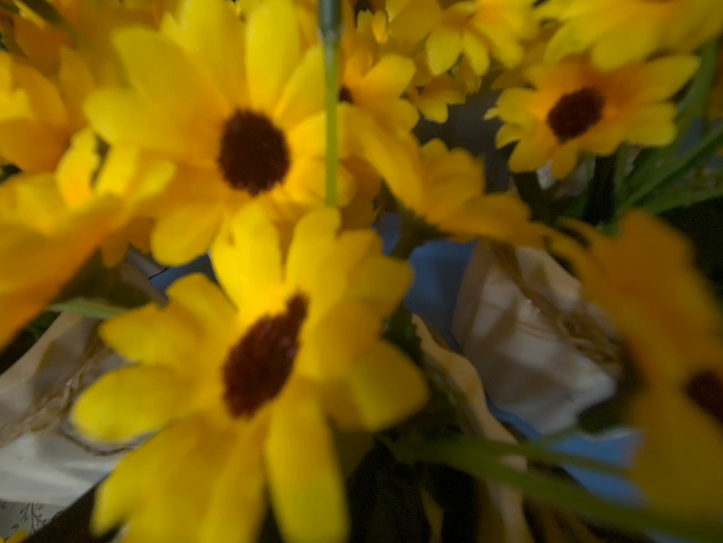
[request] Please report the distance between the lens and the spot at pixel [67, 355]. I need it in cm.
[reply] roughly 9.0 cm
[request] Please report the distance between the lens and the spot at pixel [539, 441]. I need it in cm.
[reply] roughly 12.4 cm
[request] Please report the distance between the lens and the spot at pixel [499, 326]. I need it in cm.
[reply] roughly 12.2 cm
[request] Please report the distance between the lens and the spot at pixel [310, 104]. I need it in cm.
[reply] roughly 7.0 cm
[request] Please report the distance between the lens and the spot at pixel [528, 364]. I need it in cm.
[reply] roughly 11.5 cm
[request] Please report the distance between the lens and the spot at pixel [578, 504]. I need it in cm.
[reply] roughly 6.9 cm
